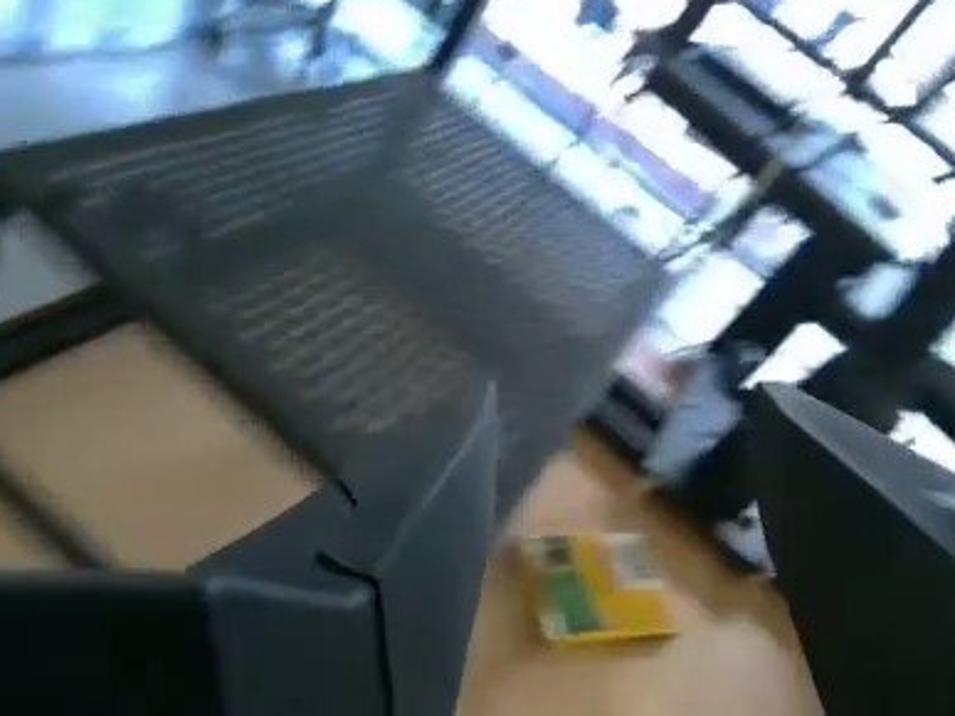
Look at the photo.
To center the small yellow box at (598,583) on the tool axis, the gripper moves 2.0 centimeters to the right and 29.0 centimeters down.
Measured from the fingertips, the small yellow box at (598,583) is 42.1 centimeters away.
